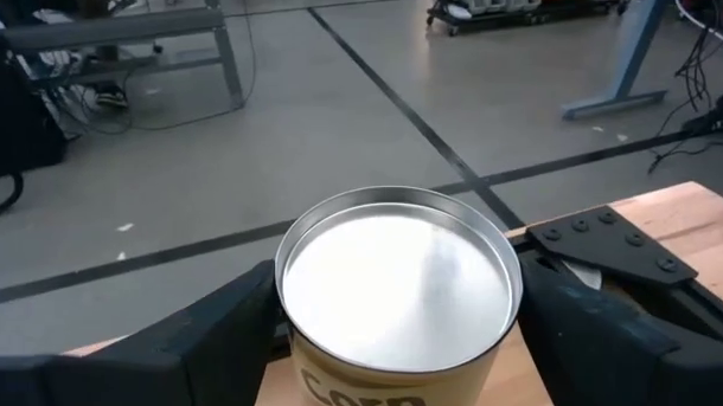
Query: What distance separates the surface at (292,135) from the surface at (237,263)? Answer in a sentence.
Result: The distance separating the surface at (292,135) and the surface at (237,263) is roughly 3.1 feet.
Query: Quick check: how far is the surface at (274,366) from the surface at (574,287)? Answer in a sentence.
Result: The surface at (274,366) and the surface at (574,287) are 0.5 feet apart.
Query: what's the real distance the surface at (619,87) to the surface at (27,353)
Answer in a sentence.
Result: The actual distance between the surface at (619,87) and the surface at (27,353) is close to 9.7 feet.
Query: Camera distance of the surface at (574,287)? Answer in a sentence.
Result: Relative to the camera, the surface at (574,287) sits at a depth of 0.3 feet.
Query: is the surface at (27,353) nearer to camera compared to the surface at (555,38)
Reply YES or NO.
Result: YES
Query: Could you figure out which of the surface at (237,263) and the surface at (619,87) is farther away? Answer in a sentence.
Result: Given the surface at (237,263) and the surface at (619,87), the farther one from the lens is the surface at (619,87).
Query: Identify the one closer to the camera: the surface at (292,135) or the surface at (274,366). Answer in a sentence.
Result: Looking at the surface at (292,135) and the surface at (274,366), the camera sits closer to the surface at (274,366).
